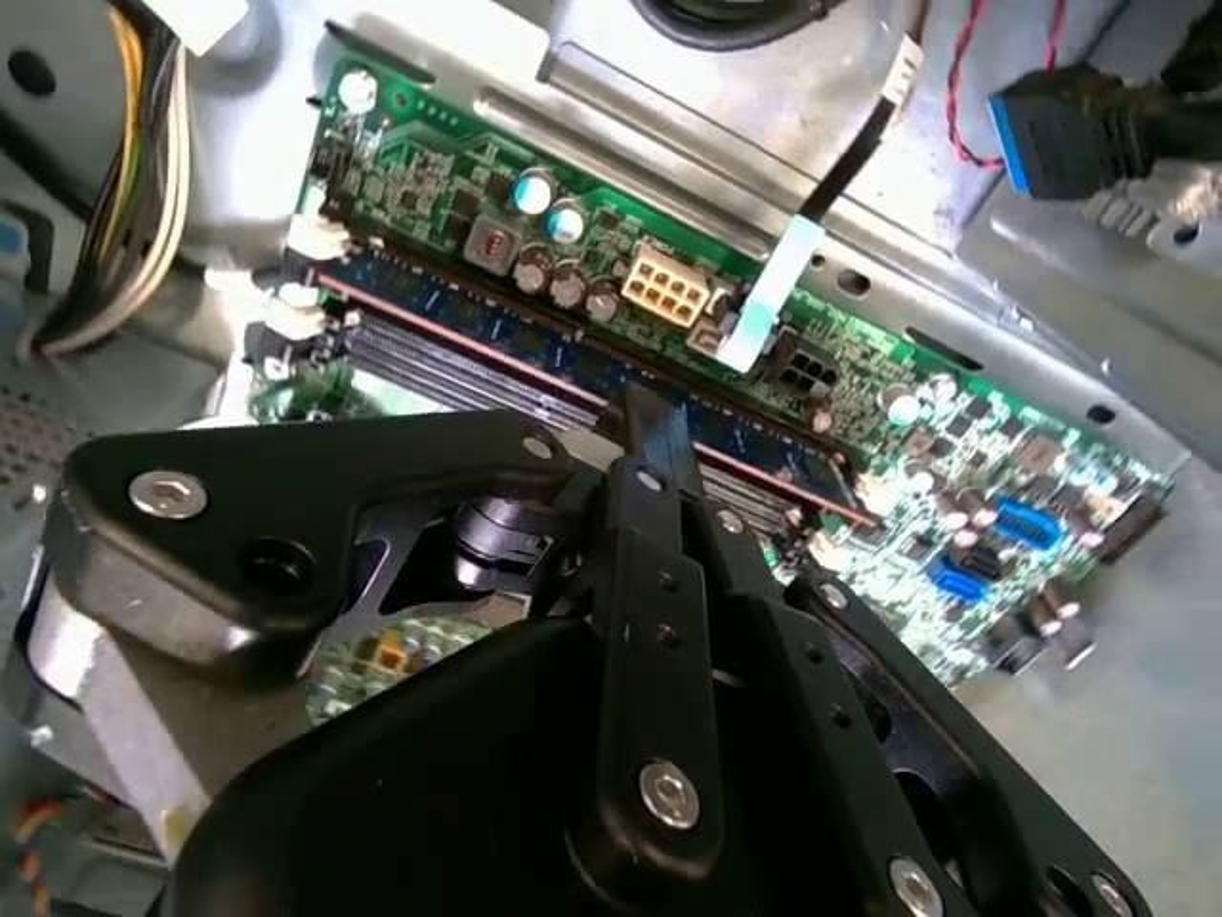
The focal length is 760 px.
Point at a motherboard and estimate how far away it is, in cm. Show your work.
Pixel: (965, 507)
Endpoints: (305, 178), (1077, 585)
Size in the image = √((1077 − 305)² + (585 − 178)²) = 873 px
Actual size ≈ 24.4 cm
Depth = focal length × actual size / size in the image = 760 × 24.4 / 873 = 21.2 cm
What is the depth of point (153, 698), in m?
0.062
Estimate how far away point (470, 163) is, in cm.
17.1
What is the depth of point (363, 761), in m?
0.061
